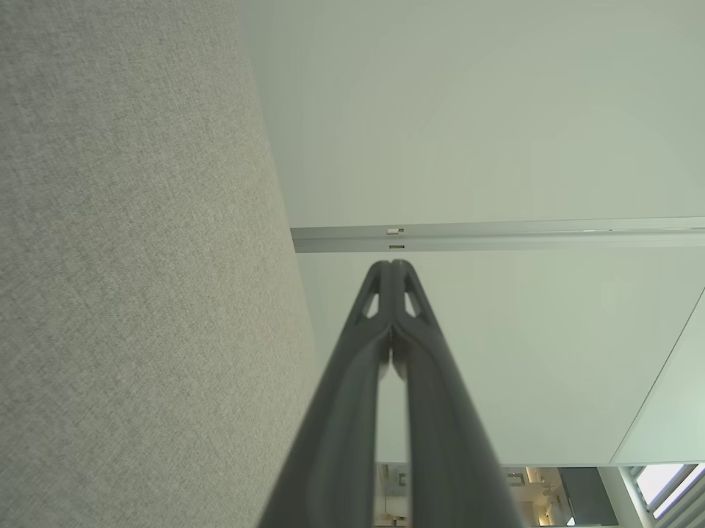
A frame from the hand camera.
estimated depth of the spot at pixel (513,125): 61 centimeters.
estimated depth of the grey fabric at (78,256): 17 centimeters.
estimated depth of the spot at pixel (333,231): 80 centimeters.
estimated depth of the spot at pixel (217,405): 27 centimeters.
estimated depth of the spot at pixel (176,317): 23 centimeters.
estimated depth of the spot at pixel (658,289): 77 centimeters.
